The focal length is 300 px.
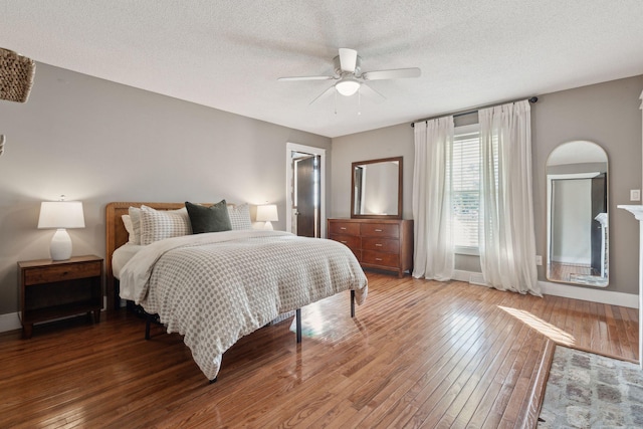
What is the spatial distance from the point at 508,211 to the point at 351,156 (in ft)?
9.36

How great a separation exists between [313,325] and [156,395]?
4.49ft

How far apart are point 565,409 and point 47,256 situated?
4.21 meters

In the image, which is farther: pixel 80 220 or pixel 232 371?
pixel 80 220

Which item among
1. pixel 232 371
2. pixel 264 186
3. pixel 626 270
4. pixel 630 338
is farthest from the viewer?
pixel 264 186

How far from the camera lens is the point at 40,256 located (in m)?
2.90

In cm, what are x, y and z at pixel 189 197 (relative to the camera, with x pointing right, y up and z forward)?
(-174, 22, 398)

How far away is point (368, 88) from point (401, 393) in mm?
2816

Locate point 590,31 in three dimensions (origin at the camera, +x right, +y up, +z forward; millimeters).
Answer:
(2121, 1443, 2387)

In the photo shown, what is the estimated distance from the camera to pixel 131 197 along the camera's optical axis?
347 cm

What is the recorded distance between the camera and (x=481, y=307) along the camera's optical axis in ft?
10.6

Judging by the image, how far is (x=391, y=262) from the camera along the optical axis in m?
4.72

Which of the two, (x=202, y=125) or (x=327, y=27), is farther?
(x=202, y=125)

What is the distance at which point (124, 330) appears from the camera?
106 inches

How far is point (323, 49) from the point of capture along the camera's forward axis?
2645mm

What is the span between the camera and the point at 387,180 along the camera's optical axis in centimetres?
529

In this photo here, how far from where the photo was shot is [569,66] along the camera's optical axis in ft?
9.82

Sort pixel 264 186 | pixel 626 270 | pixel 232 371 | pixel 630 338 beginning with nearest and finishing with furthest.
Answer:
1. pixel 232 371
2. pixel 630 338
3. pixel 626 270
4. pixel 264 186

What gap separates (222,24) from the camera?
2311mm

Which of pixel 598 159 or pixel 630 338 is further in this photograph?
pixel 598 159

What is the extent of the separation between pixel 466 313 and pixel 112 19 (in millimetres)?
3971

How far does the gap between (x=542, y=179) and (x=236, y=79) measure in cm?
382

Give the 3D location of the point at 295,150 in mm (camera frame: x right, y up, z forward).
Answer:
(-456, 1146, 5387)
